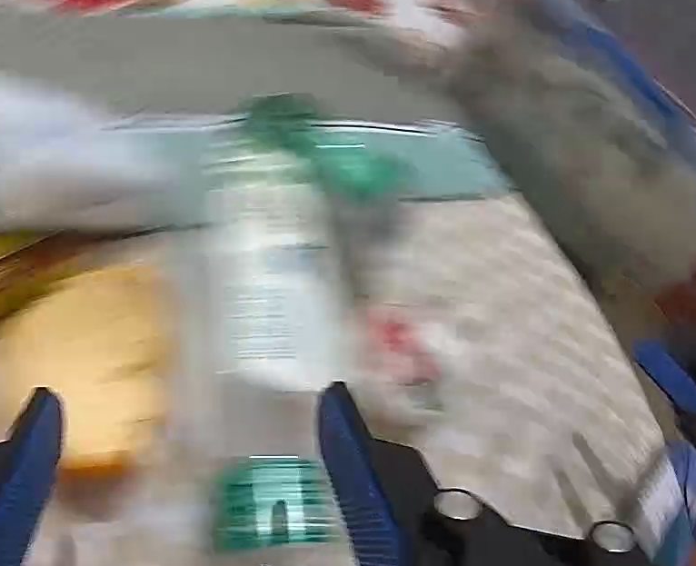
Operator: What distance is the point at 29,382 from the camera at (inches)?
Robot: 6.2 in.
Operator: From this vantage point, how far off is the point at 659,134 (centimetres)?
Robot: 52.9 cm.
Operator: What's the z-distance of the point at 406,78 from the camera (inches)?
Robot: 22.1 in.
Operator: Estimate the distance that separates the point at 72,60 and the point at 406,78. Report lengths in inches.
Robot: 14.0 in.
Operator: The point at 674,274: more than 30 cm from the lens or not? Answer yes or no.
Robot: Yes.
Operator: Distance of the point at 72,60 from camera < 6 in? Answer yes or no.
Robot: No.
